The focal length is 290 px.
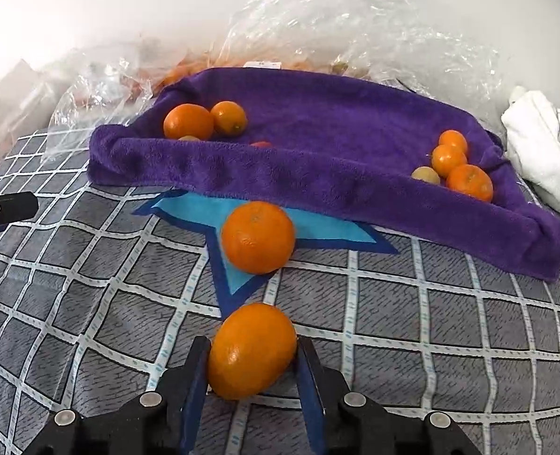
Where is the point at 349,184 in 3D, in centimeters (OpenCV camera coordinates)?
(4.3, -2.7, 17.3)

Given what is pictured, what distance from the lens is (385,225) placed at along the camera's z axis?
0.181 m

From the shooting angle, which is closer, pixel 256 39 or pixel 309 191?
pixel 309 191

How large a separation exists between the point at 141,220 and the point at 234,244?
0.082 metres

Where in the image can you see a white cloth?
(543, 149)

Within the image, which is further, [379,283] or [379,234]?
[379,234]

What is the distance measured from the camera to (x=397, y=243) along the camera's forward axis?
0.174m

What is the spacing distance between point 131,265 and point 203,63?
0.365m

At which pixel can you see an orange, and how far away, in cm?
(252, 351), 9.5 cm

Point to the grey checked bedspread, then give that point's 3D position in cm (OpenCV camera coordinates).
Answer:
(435, 327), at (8.5, 5.0, 13.3)

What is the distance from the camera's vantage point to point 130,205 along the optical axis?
0.197m

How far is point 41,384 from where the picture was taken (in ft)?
0.304

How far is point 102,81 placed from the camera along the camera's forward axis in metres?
0.310

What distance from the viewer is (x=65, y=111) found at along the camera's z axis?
292mm

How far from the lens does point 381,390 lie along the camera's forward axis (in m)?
0.109

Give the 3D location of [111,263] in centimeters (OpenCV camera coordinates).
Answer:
(-10.3, 1.9, 15.5)

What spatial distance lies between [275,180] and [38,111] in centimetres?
54.0

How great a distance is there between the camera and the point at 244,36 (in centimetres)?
36.8

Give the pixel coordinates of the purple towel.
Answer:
[318, 173]

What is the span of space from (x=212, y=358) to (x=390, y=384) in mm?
81

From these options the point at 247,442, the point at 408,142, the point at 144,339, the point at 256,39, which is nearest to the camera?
the point at 247,442
